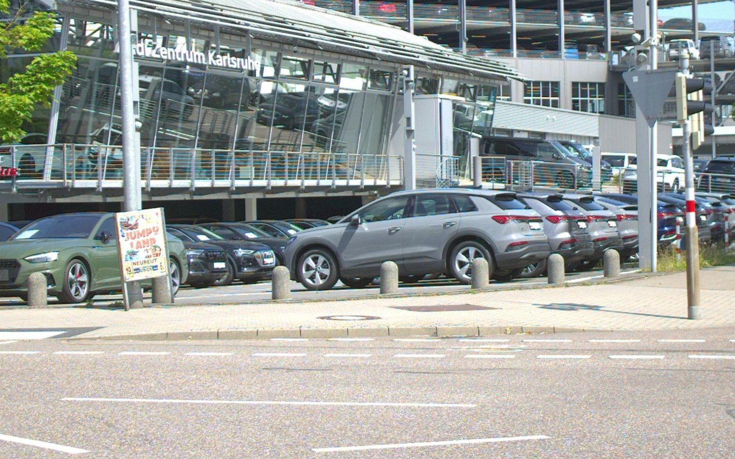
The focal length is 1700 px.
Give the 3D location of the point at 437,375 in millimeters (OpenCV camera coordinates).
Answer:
(619, 1281, 15031)

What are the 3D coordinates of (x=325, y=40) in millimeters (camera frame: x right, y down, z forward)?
(-1414, -6267, 56757)

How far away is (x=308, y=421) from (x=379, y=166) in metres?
47.8

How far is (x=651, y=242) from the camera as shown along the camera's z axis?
35.1 m

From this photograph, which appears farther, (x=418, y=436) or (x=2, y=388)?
(x=2, y=388)

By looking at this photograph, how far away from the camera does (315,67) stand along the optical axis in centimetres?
5738

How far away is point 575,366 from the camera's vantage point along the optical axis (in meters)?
15.6

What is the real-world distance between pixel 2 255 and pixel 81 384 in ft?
35.3

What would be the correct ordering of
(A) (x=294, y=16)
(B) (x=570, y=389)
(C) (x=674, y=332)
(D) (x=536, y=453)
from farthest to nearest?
(A) (x=294, y=16), (C) (x=674, y=332), (B) (x=570, y=389), (D) (x=536, y=453)

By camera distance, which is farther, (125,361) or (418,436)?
(125,361)

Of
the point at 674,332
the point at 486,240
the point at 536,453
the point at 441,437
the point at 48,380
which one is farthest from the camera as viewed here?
the point at 486,240

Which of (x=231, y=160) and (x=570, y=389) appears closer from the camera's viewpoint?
(x=570, y=389)

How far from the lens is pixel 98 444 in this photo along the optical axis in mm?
10782

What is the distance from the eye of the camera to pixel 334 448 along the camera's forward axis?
10507mm

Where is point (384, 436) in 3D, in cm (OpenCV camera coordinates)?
(11, 134, 1112)

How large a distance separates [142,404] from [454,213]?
51.0ft

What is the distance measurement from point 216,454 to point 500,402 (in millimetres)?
3169

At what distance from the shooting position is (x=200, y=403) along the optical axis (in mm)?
13007

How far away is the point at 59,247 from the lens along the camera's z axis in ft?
81.4

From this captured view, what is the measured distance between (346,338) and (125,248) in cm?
772

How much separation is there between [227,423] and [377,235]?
1670 centimetres

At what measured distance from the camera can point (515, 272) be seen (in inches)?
1149

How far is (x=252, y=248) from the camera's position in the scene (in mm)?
41726
